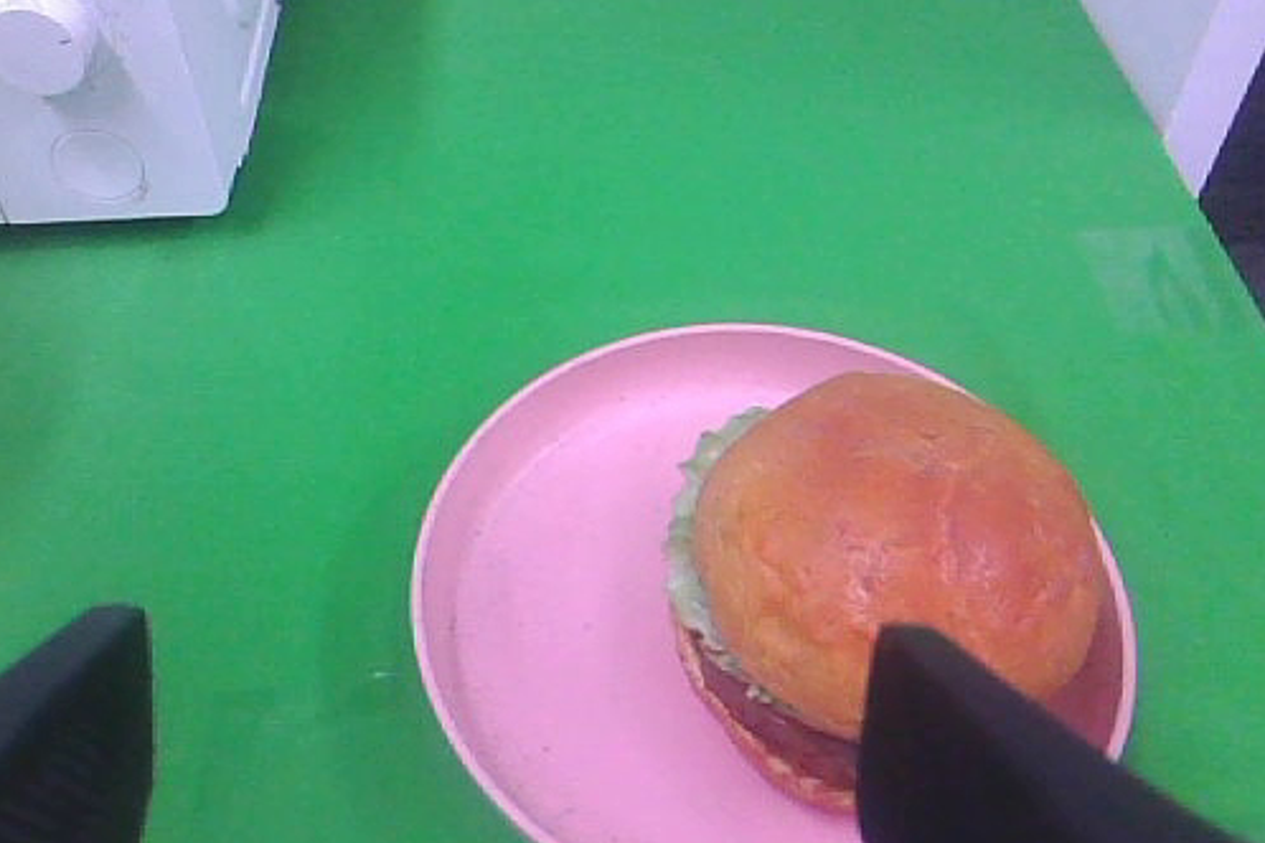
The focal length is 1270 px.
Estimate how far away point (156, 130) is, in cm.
48.9
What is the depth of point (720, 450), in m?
0.374
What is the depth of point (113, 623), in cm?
10.9
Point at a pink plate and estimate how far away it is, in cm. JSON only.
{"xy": [544, 623], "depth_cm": 40.2}
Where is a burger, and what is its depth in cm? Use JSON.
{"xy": [887, 575], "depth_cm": 30.6}
